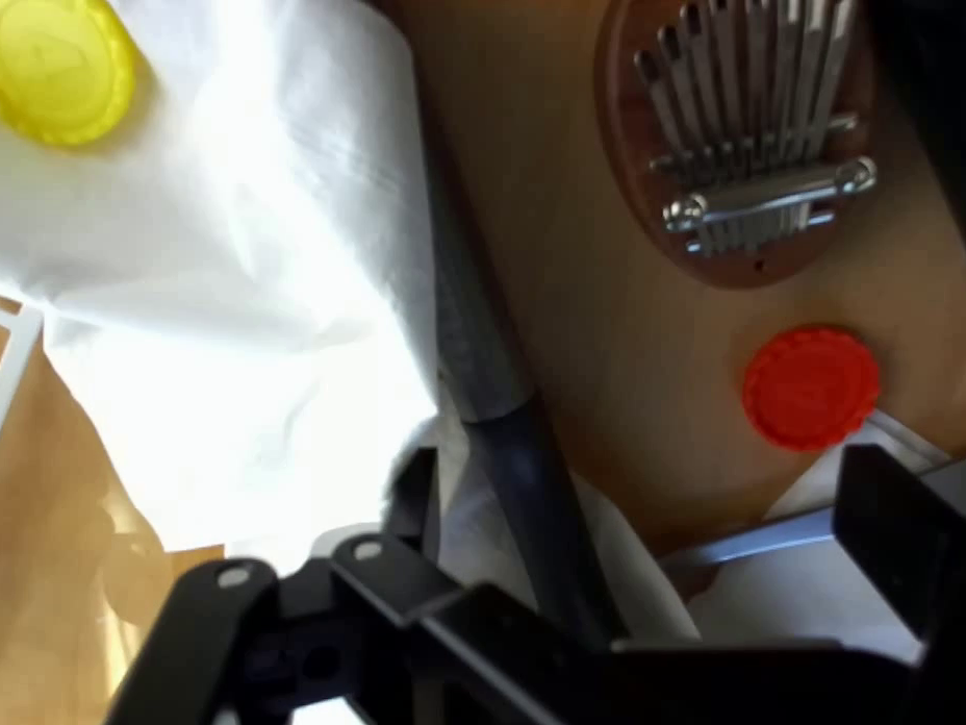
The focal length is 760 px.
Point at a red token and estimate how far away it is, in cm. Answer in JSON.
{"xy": [809, 389], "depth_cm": 18.5}
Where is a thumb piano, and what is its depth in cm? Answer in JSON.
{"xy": [744, 156], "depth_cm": 14.9}
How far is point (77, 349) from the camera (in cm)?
16.3
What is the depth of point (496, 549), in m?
0.173
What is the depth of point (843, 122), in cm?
14.6
